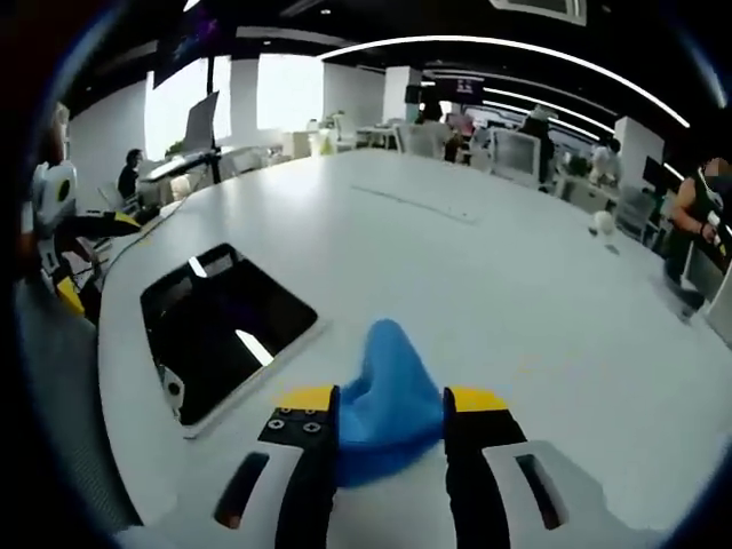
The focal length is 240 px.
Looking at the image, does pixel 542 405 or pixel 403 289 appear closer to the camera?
pixel 542 405

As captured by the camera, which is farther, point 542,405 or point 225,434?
point 542,405

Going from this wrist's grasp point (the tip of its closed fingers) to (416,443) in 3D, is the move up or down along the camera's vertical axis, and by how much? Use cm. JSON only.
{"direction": "down", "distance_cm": 3.8}

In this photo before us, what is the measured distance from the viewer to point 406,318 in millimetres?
215

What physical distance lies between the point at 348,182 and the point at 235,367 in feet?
1.669

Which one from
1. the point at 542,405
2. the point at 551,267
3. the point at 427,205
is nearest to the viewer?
the point at 542,405

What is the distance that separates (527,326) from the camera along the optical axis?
0.209 meters

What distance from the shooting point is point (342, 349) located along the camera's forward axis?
0.185 m

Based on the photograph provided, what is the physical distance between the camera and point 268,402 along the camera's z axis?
14.1 cm

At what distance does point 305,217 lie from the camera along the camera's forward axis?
1.247 ft

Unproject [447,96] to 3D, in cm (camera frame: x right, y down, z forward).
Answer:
(77.7, -215.0, 214.8)

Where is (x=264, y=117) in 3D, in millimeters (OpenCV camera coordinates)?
(-2333, -3258, 3596)

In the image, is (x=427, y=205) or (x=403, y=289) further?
(x=427, y=205)

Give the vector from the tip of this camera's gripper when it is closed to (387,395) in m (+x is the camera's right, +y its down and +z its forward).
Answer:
(-0.008, 0.014, 0.006)

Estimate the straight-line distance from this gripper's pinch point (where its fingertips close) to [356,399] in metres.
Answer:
0.037

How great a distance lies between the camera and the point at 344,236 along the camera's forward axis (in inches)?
13.05

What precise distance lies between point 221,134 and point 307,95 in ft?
6.681

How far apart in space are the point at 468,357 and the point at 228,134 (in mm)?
5160

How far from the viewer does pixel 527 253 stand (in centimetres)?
32.9

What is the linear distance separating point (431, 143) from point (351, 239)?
6.000 feet

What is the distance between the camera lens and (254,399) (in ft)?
0.461

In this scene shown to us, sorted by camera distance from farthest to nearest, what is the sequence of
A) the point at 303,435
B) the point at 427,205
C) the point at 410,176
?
the point at 410,176 → the point at 427,205 → the point at 303,435

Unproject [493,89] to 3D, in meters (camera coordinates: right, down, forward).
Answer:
(2.782, -4.726, 4.102)

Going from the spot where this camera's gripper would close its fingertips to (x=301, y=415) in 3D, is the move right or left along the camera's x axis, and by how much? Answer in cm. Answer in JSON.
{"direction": "left", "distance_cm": 4.1}

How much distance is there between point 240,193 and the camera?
50.3cm

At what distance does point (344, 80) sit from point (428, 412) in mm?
6468

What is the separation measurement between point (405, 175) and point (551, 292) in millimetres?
524
